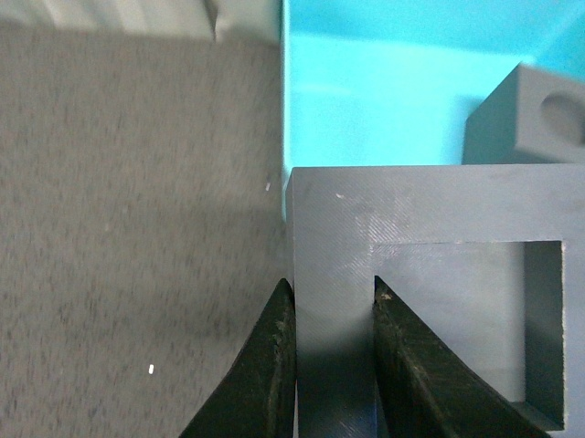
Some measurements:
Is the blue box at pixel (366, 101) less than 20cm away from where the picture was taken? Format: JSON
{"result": false}
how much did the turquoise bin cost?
can't tell from the photo
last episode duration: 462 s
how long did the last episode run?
462 s
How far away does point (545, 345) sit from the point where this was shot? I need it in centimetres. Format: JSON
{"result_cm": 10.0}
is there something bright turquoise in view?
yes, there is
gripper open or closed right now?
It looks mostly closed, with the fingers on either side of the grey object's wall.
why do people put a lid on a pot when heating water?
It keeps the heat in so the water boils faster.
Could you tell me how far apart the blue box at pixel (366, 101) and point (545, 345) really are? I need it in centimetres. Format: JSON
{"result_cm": 31.3}
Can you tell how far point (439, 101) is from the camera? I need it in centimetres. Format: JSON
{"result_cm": 38.3}
